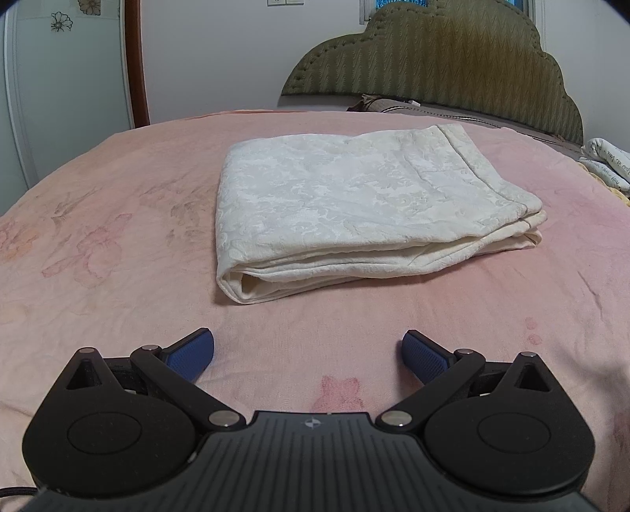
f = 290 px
Say which is more distant from the camera: the spot at column 363, row 346 or the pink bed at pixel column 118, row 236. Reply in plain English. -> the pink bed at pixel column 118, row 236
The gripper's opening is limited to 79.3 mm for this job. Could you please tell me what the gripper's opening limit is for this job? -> The gripper's opening limit is 79.3 mm.
I want to know how far the pink bed at pixel column 118, row 236 is from the spot at column 407, row 409. A rough figure will do. Reply in plain English. -> Straight line: 28 cm.
From the camera's point of view, is the spot at column 221, row 30 or the spot at column 95, row 406 farther away? Reply in plain English. -> My answer is the spot at column 221, row 30.
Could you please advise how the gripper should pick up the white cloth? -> Gently pinch a folded edge.
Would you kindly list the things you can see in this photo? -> I can see a folded white cloth, a pink bed cover, a green headboard, a frosted glass panel and a black gripper.
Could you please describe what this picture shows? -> A two-fingered black gripper faces a folded, patterned white cloth lying on a pink-covered bed with a green headboard behind it.
